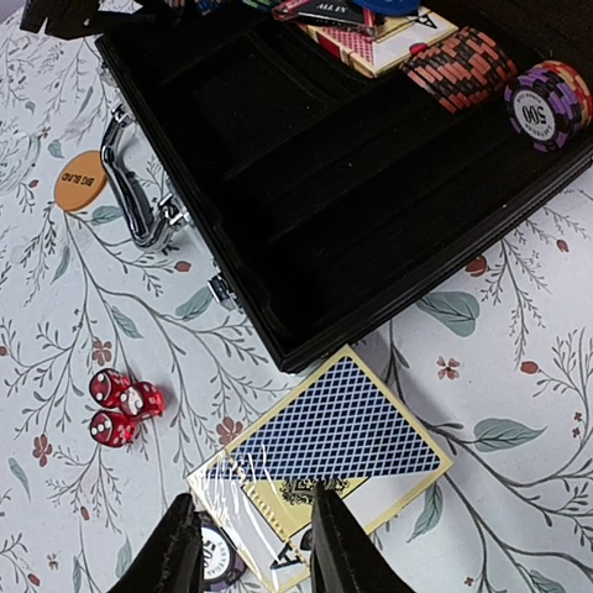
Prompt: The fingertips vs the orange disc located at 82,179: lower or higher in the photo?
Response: lower

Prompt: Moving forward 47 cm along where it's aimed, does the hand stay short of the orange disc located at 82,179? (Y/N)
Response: N

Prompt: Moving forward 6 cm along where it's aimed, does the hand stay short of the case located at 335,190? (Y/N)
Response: Y

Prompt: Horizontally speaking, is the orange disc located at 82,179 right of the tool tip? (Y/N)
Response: N

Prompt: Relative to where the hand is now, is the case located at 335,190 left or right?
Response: right

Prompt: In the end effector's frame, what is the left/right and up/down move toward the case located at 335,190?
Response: right: 3.7 cm; up: 5.2 cm

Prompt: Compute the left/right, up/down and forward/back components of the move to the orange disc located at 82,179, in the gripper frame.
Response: left: 11.7 cm; up: 4.4 cm; forward: 21.6 cm

